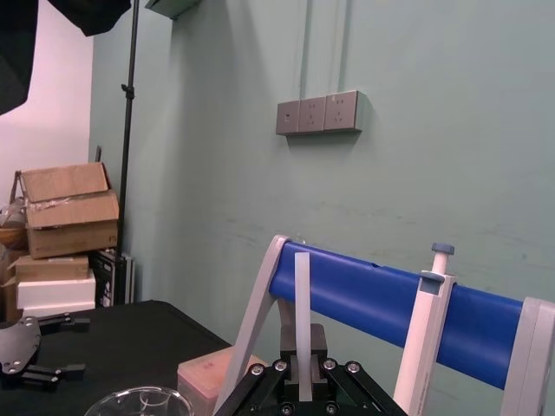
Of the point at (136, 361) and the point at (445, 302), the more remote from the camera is the point at (136, 361).
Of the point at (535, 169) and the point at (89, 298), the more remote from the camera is the point at (89, 298).
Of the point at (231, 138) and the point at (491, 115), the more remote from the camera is the point at (231, 138).
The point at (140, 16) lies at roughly 177.2 cm from the camera.
